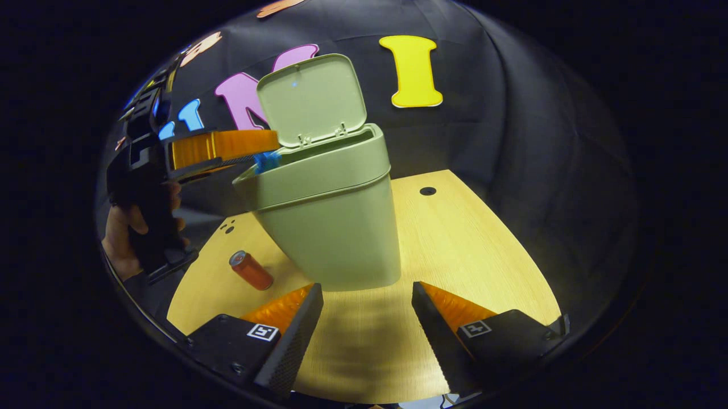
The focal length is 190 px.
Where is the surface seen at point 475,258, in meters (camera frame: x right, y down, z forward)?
(0.229, 0.112, 0.315)

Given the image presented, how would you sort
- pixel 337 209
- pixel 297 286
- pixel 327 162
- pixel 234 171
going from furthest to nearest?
pixel 234 171 → pixel 297 286 → pixel 337 209 → pixel 327 162

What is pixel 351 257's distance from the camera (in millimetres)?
256

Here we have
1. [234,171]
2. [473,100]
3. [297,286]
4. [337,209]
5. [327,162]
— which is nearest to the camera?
[327,162]

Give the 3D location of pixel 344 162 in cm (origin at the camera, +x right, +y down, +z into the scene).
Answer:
(-1.9, -5.3, 17.1)

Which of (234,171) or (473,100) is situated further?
(234,171)

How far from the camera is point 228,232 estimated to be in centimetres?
67.7

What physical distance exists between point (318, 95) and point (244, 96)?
0.324m

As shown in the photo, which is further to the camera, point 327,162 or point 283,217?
point 283,217

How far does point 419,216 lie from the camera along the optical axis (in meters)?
0.474

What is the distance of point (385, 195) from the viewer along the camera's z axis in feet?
0.689

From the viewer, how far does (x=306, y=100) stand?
0.272 meters

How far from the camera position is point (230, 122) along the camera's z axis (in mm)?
403

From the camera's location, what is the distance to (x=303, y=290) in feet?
0.423

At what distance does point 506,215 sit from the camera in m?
0.603

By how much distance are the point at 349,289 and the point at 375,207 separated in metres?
0.213

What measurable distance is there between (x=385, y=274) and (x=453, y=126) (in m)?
0.544

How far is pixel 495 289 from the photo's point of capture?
23.9 cm

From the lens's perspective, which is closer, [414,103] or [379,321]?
[379,321]

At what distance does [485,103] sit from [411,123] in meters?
0.299

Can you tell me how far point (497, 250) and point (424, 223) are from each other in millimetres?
203

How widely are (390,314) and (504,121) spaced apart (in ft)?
2.481

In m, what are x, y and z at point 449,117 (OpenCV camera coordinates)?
(0.270, -0.335, 0.468)
